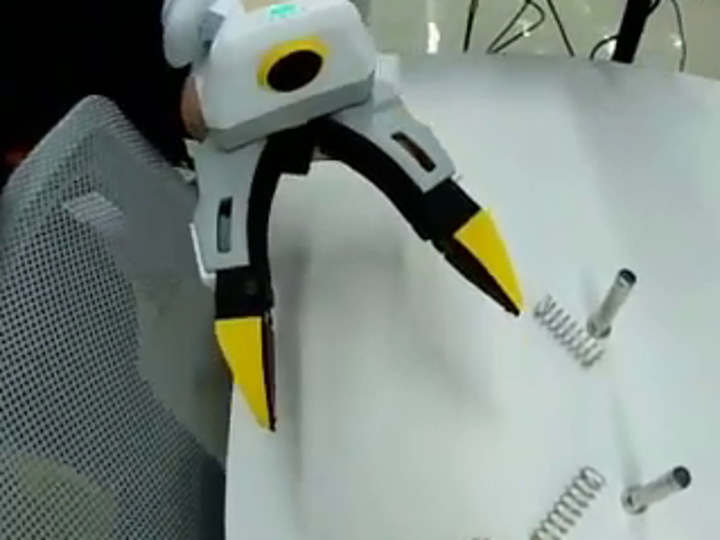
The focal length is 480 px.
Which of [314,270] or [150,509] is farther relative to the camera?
[314,270]

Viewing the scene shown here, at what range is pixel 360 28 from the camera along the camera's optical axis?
0.179 metres

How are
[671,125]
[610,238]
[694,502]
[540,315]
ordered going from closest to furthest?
[694,502], [540,315], [610,238], [671,125]

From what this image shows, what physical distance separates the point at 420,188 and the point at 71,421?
20.8 cm

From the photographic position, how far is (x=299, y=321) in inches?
12.27

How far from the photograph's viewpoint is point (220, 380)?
0.314 metres

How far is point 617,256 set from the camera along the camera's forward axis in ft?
1.022

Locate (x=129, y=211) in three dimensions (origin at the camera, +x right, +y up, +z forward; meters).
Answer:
(-0.143, 0.041, 0.270)

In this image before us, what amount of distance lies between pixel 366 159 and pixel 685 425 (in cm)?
24.1

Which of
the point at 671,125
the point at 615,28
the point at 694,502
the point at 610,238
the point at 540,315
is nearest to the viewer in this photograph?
the point at 694,502

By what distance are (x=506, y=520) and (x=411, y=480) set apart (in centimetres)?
5.6

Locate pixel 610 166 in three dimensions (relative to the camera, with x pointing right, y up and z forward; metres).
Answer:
(0.213, 0.100, 0.373)

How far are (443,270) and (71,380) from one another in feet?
0.795

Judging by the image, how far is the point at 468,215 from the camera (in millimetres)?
211

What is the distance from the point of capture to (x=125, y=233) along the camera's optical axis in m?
0.265

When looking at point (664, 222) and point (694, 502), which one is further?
point (664, 222)

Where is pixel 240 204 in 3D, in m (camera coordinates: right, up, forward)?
(-0.054, 0.030, 0.209)

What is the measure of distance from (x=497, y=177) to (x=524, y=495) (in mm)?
249

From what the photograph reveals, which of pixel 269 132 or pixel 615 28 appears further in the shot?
pixel 615 28

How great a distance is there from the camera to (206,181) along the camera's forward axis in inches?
8.34

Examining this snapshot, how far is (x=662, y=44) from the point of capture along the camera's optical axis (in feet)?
7.222

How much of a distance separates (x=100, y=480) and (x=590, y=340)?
0.296 m

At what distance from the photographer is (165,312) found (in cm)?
28.5
